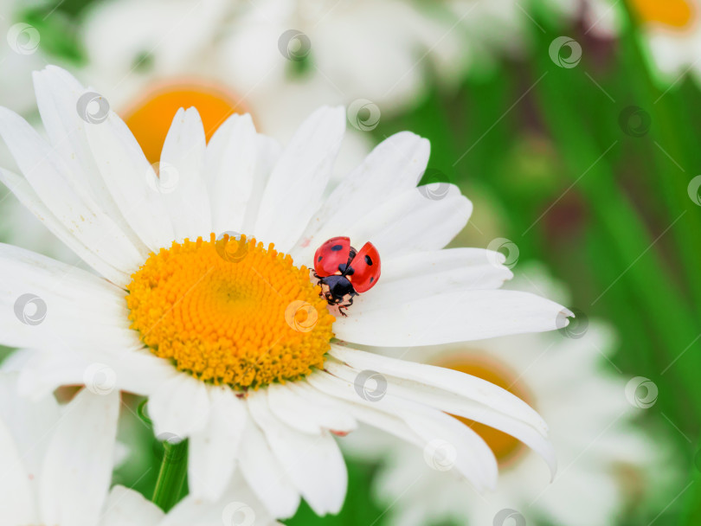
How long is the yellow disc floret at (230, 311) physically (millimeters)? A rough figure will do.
20 millimeters
